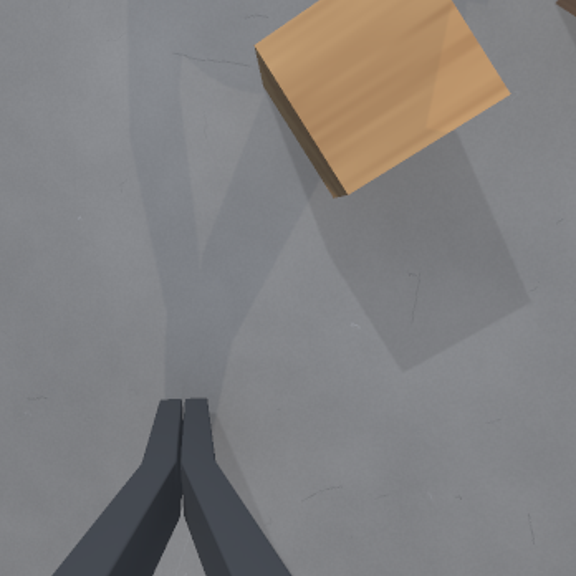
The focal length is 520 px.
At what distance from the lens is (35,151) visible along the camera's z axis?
0.13 meters

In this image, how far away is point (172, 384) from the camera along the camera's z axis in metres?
0.14

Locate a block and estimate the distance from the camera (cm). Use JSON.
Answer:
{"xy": [376, 70], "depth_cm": 9.8}

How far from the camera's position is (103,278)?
13.8cm

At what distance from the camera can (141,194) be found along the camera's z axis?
0.14m

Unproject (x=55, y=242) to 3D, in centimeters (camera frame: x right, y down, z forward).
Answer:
(-6.4, -1.3, 13.7)

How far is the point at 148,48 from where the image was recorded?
0.424 feet

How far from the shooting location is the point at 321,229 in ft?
0.45

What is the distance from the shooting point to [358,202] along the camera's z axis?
13.5 centimetres

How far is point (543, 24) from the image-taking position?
129 mm

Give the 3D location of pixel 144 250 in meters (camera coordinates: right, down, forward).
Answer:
(-0.039, -0.010, 0.137)
